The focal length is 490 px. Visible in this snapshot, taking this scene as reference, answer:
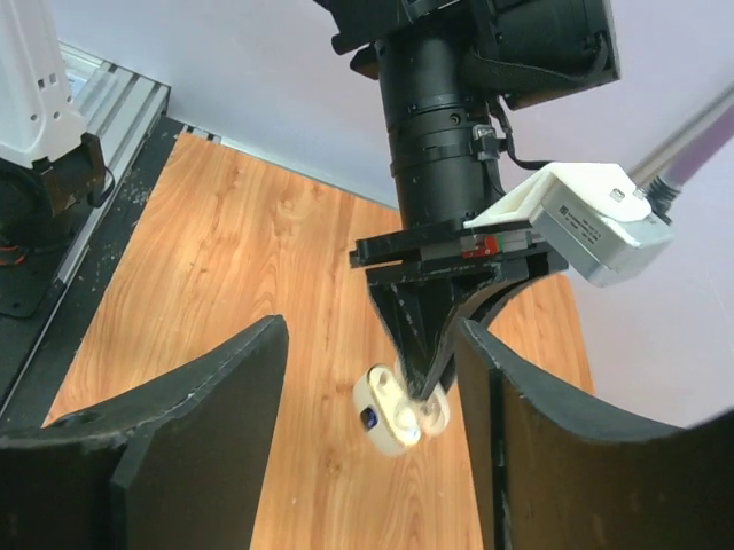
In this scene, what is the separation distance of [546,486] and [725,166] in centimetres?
79.9

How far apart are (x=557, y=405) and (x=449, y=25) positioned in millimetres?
213

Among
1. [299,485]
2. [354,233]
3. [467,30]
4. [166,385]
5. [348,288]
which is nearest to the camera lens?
[166,385]

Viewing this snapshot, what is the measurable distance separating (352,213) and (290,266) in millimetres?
153

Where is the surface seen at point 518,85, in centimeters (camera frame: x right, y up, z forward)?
(7.2, 9.0, 22.8)

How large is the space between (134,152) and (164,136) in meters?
0.064

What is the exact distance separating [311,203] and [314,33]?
0.230m

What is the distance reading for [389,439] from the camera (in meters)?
0.289

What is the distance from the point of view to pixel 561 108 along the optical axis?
71.8 centimetres

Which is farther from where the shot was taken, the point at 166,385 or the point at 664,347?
the point at 664,347

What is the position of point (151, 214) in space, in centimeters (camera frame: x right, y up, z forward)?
(-26.0, 7.3, 60.8)

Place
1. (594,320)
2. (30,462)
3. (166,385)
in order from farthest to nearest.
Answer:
(594,320), (166,385), (30,462)

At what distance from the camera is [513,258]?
222 mm

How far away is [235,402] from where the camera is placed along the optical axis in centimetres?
10.6

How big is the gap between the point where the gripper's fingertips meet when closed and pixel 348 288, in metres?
0.526

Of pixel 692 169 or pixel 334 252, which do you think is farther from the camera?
pixel 334 252

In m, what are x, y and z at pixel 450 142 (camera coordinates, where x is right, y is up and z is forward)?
(0.041, 0.066, 0.242)

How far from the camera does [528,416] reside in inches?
2.93

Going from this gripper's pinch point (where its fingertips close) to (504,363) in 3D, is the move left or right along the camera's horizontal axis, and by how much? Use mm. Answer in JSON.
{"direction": "right", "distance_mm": 27}

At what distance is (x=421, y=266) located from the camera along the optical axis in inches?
9.96

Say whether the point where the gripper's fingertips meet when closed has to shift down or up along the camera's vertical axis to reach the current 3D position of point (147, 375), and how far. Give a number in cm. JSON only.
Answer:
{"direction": "down", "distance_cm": 8.4}

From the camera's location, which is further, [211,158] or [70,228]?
[211,158]

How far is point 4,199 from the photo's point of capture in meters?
0.438

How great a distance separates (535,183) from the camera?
0.192m

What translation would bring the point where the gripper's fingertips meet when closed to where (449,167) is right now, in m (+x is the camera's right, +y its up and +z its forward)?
(0.039, 0.070, 0.093)

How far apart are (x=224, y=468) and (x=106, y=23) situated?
750mm

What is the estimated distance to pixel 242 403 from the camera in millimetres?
110
